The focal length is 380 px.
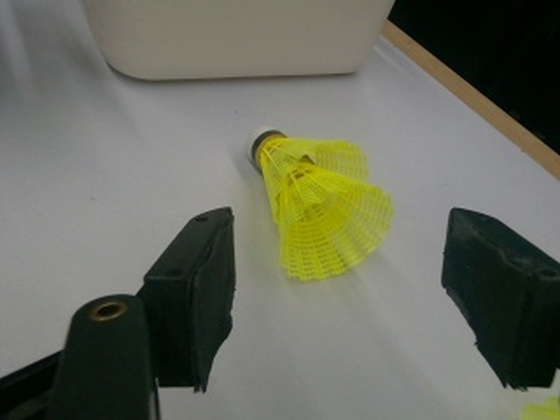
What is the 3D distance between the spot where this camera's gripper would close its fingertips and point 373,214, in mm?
108

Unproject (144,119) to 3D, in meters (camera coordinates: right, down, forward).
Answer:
(-0.091, -0.061, 0.265)

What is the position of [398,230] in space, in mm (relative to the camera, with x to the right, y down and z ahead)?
(80, 14, 251)

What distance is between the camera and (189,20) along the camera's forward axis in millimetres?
261

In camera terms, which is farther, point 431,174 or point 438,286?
point 431,174

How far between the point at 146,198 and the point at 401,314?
0.158 m

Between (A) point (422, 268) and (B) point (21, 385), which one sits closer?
(B) point (21, 385)

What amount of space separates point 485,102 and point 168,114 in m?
0.385

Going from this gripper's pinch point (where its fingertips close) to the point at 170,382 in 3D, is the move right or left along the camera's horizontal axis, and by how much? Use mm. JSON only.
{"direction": "left", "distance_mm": 37}

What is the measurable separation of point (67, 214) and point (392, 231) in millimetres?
191

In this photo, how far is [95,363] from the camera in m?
0.055

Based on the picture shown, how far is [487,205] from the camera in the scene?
291 millimetres

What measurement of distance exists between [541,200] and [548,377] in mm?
304

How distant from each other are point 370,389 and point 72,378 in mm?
156

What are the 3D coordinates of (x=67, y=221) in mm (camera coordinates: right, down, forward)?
(-108, 6, 202)

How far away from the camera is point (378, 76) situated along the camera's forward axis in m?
0.392

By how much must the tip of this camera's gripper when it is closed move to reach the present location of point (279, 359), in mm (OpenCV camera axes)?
(-17, 63, 67)

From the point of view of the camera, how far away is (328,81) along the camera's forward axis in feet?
1.177

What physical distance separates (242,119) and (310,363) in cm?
18.4

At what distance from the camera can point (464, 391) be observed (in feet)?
0.610

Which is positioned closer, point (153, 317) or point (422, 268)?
point (153, 317)

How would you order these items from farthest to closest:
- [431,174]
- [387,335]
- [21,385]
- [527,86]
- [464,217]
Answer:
[527,86] → [431,174] → [387,335] → [464,217] → [21,385]

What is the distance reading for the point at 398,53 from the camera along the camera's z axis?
44.4 centimetres

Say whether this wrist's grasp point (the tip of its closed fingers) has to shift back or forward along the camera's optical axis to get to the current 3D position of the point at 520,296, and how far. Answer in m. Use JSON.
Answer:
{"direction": "back", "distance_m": 0.044}

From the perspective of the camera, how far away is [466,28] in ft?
4.153

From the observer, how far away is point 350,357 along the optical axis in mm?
186

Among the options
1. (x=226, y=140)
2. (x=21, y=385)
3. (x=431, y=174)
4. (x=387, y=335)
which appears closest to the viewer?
(x=21, y=385)
